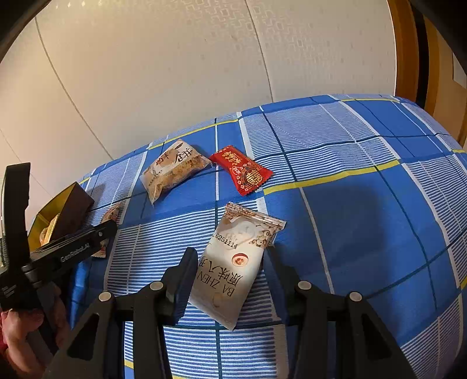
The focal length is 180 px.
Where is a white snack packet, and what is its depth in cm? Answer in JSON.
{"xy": [231, 259], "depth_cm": 11.7}
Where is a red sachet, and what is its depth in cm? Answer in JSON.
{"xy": [248, 175], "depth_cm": 16.5}
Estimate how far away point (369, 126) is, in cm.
17.1
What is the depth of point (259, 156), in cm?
19.0
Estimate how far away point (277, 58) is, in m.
0.233
